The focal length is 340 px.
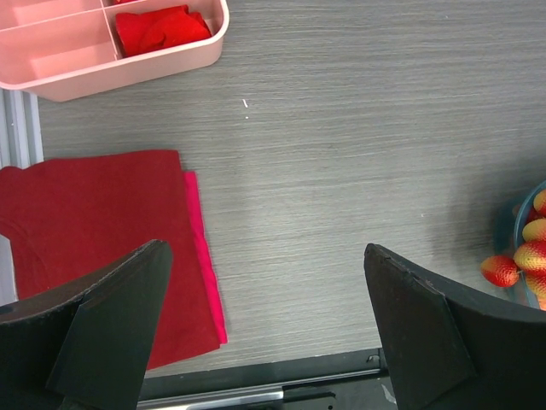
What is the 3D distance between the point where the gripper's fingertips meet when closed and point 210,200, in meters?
0.28

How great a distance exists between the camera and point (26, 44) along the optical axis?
344 mm

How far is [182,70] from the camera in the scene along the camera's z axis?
1.297ft

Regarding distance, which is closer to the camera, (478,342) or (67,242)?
(478,342)

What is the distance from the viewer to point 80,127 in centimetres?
39.6

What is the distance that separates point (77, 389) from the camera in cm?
7.7

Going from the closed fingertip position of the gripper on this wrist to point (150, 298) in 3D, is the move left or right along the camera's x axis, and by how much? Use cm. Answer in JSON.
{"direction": "left", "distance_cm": 4.3}

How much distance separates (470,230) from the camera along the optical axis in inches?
18.07

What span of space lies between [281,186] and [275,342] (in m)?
0.20

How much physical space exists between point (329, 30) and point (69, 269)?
425 mm

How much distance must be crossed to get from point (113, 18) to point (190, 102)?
4.53 inches

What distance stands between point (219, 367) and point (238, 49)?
15.87 inches

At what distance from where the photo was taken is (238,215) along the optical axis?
42.2cm

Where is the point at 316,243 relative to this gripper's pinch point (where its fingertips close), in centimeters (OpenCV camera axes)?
(5.9, 2.8, 28.6)

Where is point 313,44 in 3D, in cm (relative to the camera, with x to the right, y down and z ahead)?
(5.0, -20.6, 42.4)

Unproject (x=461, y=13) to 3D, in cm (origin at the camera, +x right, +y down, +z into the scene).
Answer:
(25.1, -26.0, 44.5)

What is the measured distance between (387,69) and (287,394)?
17.61 inches

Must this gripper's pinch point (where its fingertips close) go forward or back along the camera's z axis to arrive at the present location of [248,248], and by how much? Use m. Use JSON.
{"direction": "forward", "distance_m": 0.276}

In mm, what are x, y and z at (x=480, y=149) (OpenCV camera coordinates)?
(284, -78, 456)

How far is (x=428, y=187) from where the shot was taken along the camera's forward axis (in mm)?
450

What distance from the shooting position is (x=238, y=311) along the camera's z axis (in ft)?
1.40

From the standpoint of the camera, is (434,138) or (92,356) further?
(434,138)

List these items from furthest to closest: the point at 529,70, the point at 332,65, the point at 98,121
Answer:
the point at 529,70
the point at 332,65
the point at 98,121

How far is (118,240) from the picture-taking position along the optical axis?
37.3cm

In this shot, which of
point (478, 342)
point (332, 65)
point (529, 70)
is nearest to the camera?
point (478, 342)

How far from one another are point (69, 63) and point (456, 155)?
501 mm

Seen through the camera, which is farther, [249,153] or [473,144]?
[473,144]
